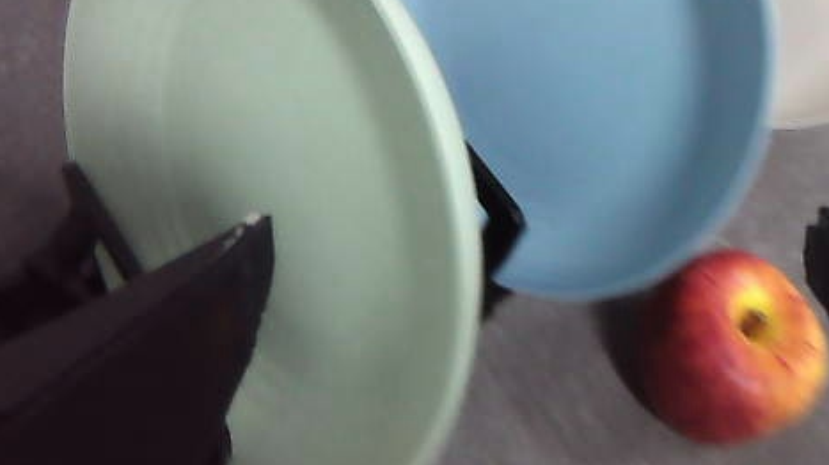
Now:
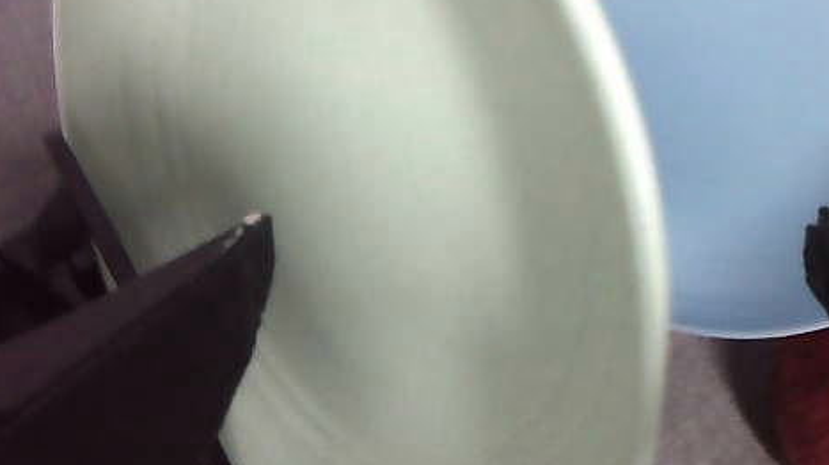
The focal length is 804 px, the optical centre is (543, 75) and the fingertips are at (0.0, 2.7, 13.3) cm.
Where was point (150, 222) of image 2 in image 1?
[145, 235]
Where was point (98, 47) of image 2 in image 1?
[99, 99]
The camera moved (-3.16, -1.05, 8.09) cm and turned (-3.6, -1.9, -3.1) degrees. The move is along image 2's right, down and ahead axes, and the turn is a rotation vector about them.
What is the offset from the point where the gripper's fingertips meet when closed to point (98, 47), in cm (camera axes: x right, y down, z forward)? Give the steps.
Same point in image 1: (99, 99)
Lens distortion: small
Without the rotation = (99, 99) rotated by (3.6, 1.9, 3.1) degrees = (133, 26)
Disparity in x = 133 - 98 = 35 px
Pixels from centre = 133 - 543 = -410 px
Depth = (focal length * move right - pixels from centre * move ahead) / disparity = (804 * (-3.16) - (-410) * 8.09) / 35 = (-2540.64 - (-3316.9)) / 35 = 776.26 / 35 = 22.2 cm
Right of the camera = (x - centre x) * depth / focal length = (98 - 543) * 22.2 / 804 = -12.3 cm
Down from the camera = (y - centre y) * depth / focal length = (47 - 75) * 22.2 / 804 = -0.8 cm
Offset = (right, down, depth) - fingertips = (-12.3, -0.8, 22.2) - (0.0, 2.7, 13.3) = (-12.3, -3.5, 8.9) cm
Between the fingers? no
